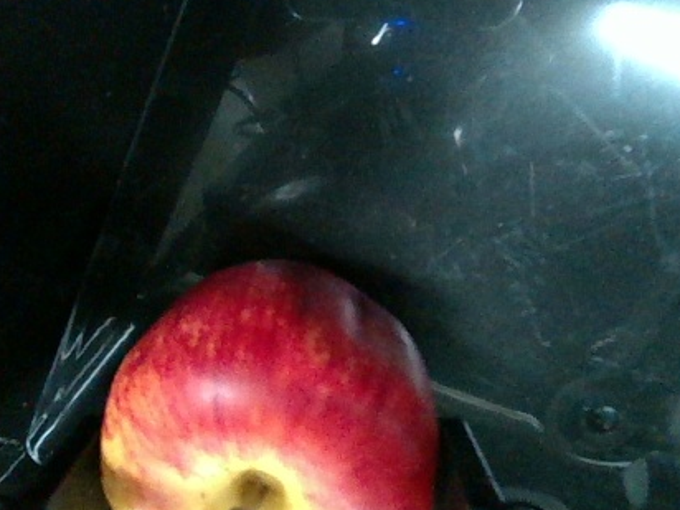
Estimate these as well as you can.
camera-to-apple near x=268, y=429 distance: 11.8 cm.
